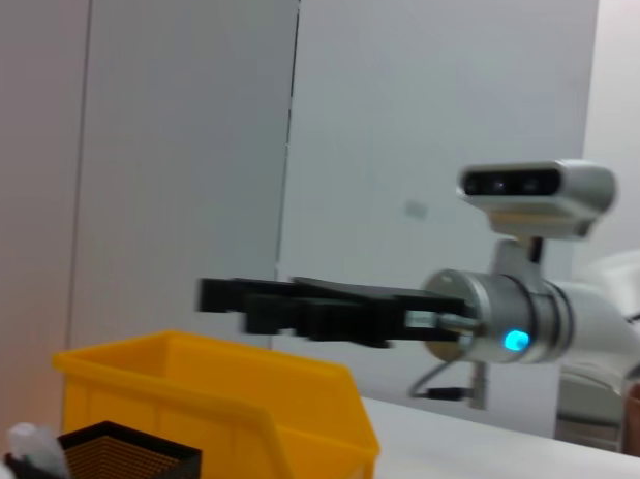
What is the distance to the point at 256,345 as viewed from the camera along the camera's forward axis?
2.935 ft

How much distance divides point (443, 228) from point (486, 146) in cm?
12.3

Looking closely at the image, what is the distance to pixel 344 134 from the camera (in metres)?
0.897

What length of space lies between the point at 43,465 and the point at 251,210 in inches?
21.85

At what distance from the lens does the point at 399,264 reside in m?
0.873

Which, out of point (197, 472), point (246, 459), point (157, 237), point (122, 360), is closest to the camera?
point (197, 472)

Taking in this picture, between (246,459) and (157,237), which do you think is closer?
(246,459)

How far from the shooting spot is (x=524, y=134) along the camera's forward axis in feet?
2.710

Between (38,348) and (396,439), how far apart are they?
0.385 m

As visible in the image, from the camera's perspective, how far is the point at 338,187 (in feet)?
2.952

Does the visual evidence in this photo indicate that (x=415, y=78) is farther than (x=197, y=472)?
Yes

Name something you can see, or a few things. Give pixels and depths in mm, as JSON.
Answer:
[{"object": "holder", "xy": [117, 459], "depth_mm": 362}]

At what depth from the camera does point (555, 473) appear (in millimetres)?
646

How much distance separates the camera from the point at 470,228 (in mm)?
845

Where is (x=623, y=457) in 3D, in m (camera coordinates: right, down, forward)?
(0.340, 0.245, 0.712)

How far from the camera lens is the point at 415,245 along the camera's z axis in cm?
86.7

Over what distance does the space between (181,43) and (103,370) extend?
0.377m

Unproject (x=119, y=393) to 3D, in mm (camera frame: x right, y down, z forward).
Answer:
(-141, 109, 443)
